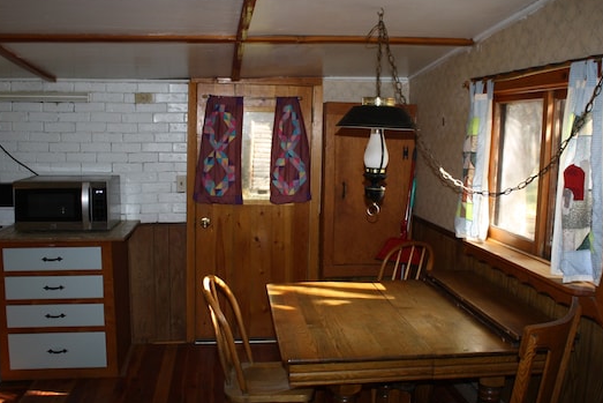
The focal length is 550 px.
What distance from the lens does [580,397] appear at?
2.23m

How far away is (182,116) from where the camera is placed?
164 inches

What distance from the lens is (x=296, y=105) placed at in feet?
13.6

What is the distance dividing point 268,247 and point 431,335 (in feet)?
7.20

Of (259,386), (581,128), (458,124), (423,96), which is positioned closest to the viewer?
(581,128)

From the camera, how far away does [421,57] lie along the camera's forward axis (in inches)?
138

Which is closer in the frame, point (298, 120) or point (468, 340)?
point (468, 340)

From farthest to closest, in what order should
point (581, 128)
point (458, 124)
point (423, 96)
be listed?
point (423, 96), point (458, 124), point (581, 128)

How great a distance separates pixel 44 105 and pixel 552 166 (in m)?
3.48

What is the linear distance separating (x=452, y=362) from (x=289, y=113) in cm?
253

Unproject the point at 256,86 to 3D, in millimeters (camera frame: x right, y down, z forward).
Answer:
(-335, -861, 4099)

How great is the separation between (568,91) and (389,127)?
70cm

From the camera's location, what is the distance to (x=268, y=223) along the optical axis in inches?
166

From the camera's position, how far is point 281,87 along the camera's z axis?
13.5ft

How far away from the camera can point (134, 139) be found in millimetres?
4153

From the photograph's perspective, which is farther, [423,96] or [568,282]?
[423,96]

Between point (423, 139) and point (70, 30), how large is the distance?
2.44 meters

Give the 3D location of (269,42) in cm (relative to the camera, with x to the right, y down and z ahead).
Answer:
(-17, -84, 289)

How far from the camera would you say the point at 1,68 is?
362 cm

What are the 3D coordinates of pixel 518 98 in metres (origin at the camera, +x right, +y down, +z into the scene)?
(1.09, -0.52, 2.76)

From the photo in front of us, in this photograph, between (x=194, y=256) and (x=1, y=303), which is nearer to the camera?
(x=1, y=303)

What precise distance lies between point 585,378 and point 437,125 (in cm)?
194

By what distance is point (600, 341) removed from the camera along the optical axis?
210cm
